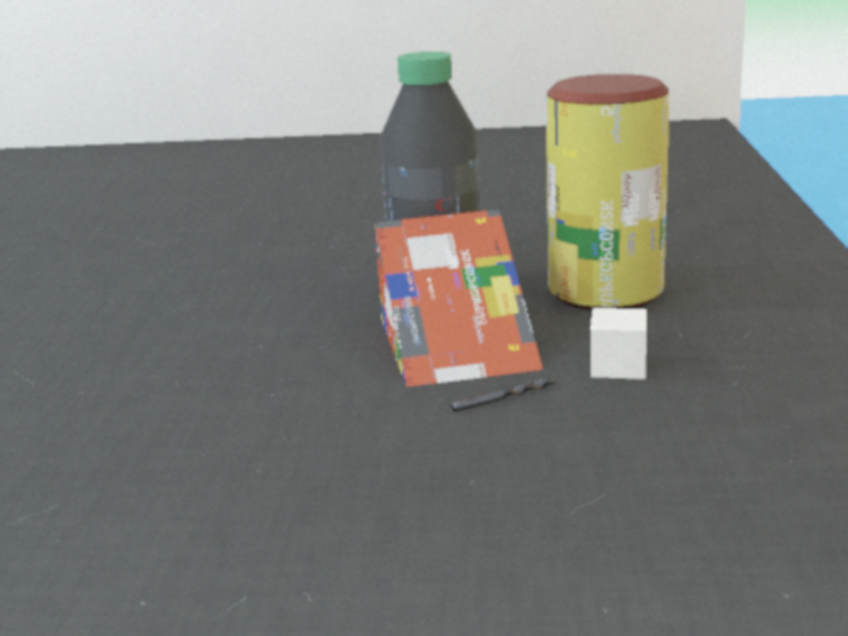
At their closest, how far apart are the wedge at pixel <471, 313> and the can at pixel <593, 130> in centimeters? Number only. 3.1
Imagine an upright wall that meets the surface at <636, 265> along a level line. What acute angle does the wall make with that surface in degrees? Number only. 0
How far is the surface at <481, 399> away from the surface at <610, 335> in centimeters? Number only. 7.1
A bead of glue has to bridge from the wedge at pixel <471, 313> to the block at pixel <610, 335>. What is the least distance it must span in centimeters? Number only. 2.4
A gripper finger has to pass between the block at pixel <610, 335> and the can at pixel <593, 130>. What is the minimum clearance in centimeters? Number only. 5.6
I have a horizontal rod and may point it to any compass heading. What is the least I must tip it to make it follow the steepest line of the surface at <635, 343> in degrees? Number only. 90
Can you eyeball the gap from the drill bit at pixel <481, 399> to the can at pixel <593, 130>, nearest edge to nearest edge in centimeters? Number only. 9.3
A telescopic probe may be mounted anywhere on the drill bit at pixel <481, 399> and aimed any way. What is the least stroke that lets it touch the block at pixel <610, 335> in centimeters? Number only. 2.1
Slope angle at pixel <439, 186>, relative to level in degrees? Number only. 90
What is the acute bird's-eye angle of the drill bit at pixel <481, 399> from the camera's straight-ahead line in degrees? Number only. 66
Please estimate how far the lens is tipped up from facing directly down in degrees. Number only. 68
